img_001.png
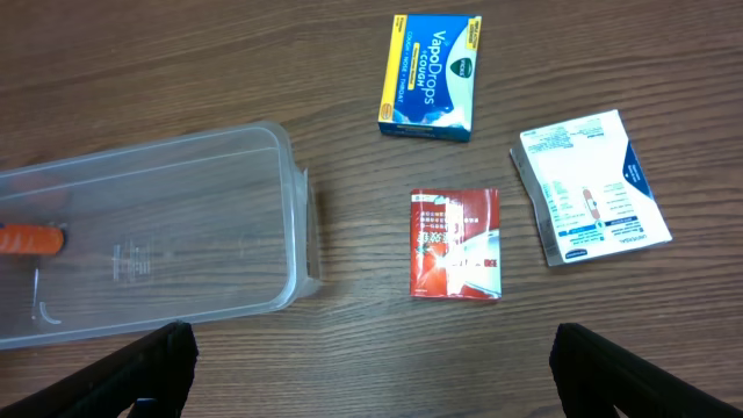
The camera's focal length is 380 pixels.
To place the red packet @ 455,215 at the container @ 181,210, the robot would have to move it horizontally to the left in the image.
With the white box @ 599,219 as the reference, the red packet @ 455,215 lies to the left in the picture.
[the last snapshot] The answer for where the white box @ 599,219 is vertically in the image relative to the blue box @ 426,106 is down.
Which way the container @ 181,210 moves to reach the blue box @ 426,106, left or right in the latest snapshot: right.
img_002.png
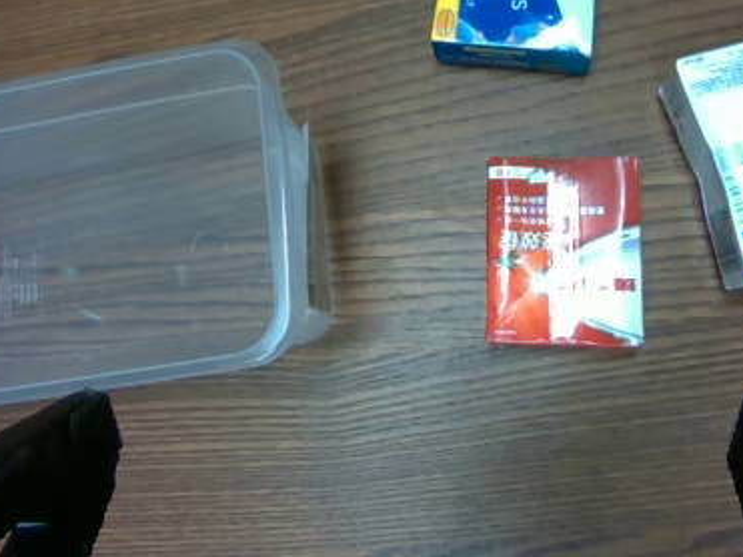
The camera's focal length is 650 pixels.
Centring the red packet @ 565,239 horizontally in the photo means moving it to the left.
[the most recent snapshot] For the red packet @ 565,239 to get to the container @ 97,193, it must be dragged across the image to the left.
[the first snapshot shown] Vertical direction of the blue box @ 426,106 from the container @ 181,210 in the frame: up
